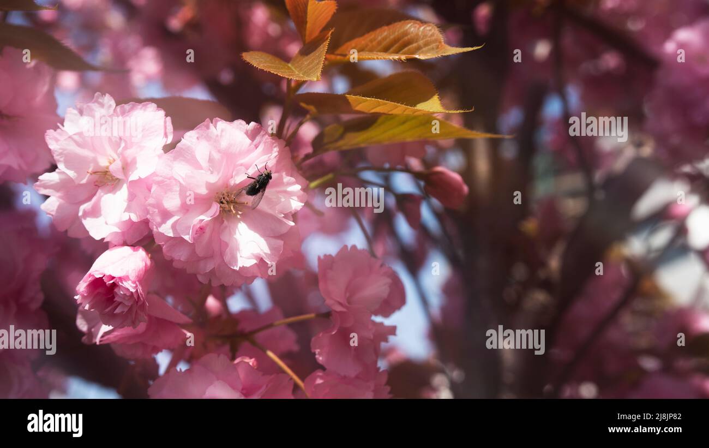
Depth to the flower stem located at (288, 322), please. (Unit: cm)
~19.1 centimeters
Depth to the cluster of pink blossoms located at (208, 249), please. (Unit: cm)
~15.3 centimeters
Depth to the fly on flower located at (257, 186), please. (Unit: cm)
~16.0 centimeters
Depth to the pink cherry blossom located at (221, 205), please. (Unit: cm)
~16.0 centimeters
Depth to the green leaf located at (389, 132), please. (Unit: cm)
~17.8 centimeters
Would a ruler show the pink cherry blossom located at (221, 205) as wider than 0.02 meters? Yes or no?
yes
